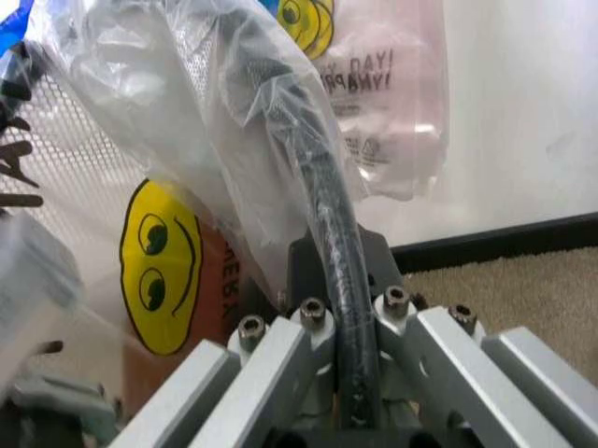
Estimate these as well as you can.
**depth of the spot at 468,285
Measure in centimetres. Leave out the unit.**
50.2

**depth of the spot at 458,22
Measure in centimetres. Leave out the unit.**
35.9

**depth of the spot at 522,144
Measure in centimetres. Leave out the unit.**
42.0

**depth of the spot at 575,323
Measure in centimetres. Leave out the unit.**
42.4

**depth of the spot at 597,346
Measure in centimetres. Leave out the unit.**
40.0

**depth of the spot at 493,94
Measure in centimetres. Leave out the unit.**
39.4

